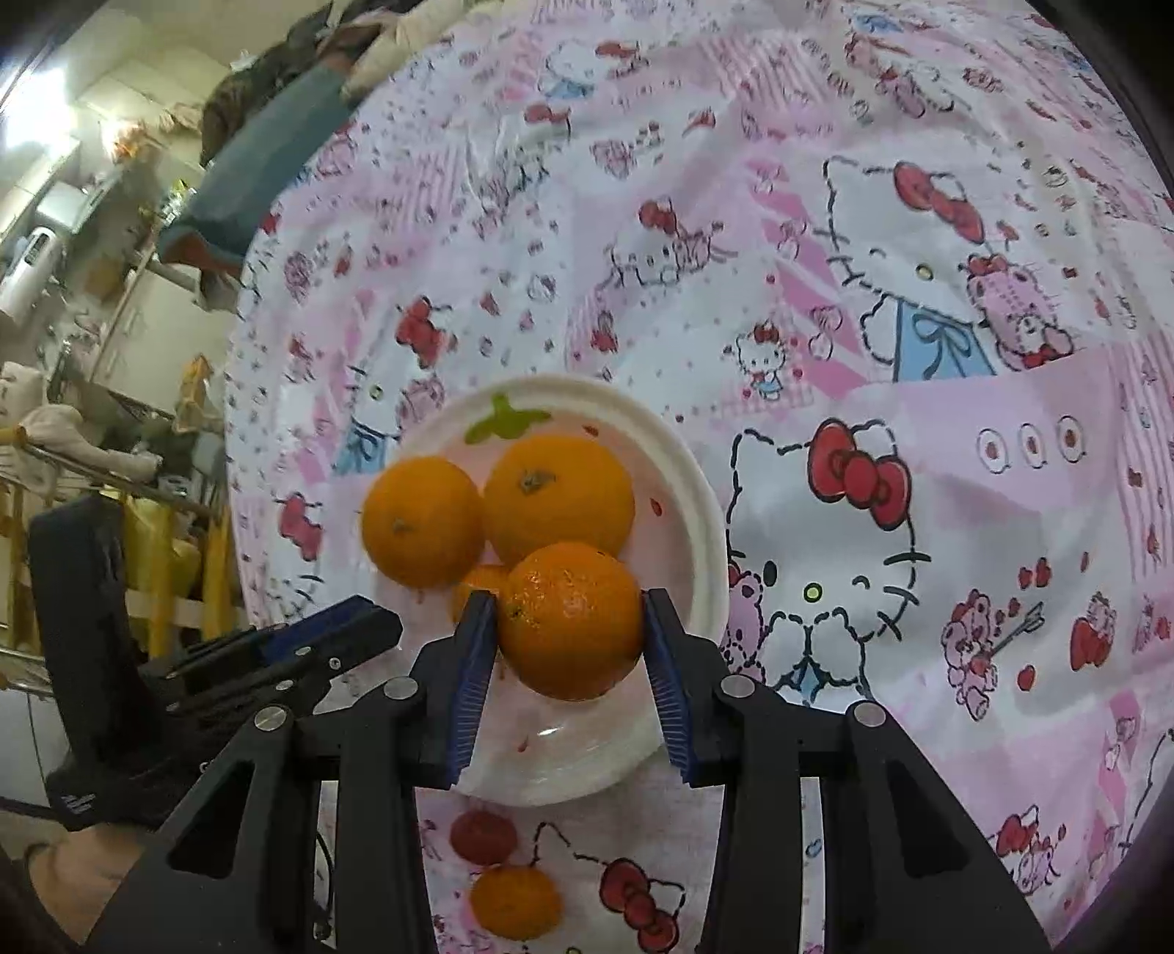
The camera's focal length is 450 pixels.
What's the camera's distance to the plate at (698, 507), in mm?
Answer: 167
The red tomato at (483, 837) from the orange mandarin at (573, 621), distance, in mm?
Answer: 155
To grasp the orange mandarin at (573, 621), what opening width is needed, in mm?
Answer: 36
